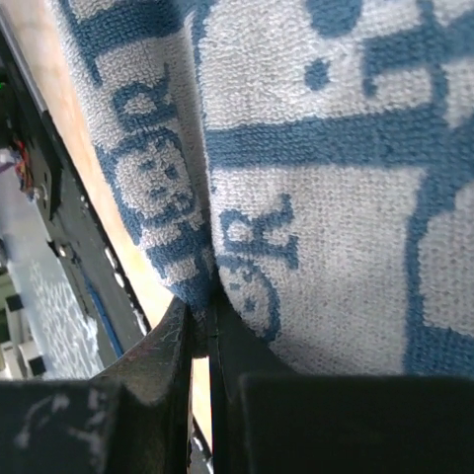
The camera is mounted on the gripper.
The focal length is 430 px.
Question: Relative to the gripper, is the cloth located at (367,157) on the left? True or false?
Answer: False.

